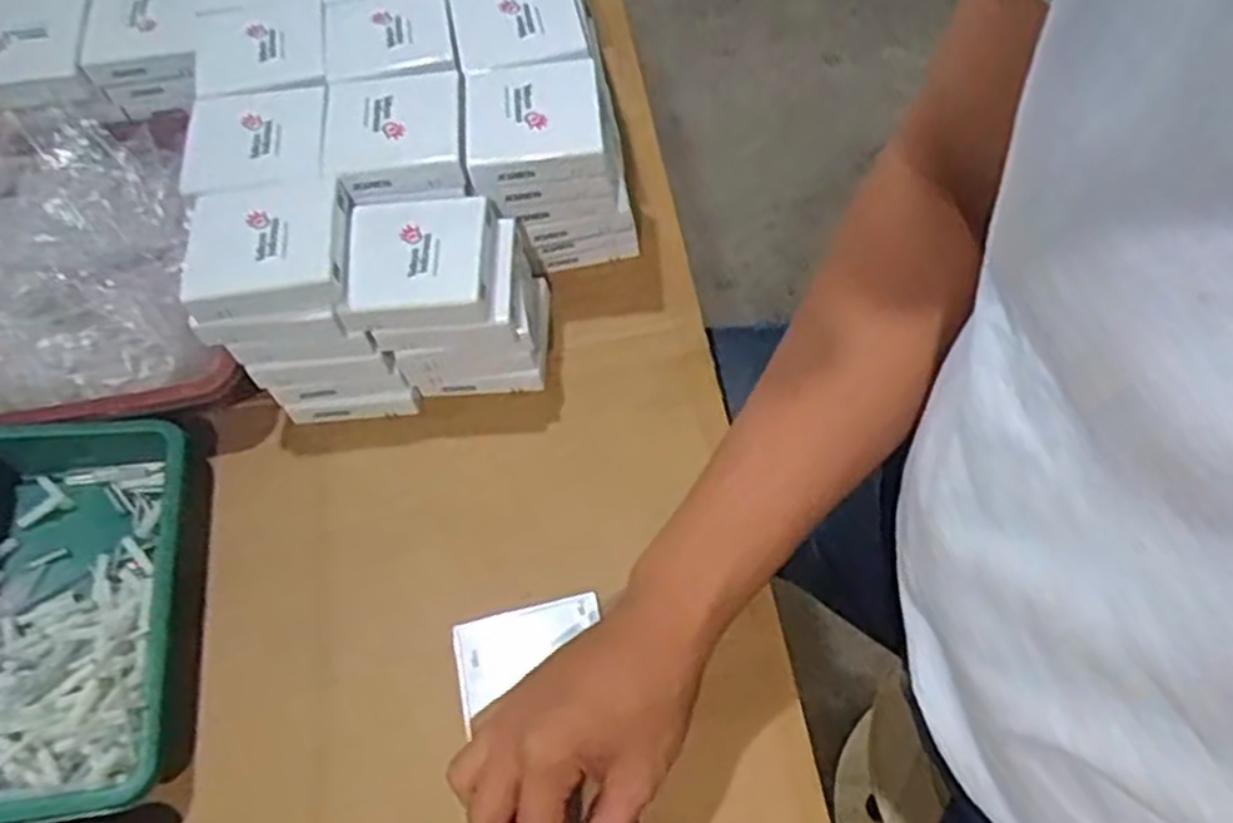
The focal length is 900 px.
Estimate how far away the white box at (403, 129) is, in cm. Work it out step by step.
Edges: (323, 137), (462, 137)
True size: about 8.9 cm
Size in the image = 462 - 323 = 139 px
Distance = focal length * true size / size in the image = 900 * 8.9 / 139 = 57.6 cm
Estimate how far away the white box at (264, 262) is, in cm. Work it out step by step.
Edges: (182, 263), (345, 263)
True size: about 9.8 cm
Size in the image = 345 - 182 = 163 px
Distance = focal length * true size / size in the image = 900 * 9.8 / 163 = 54.1 cm
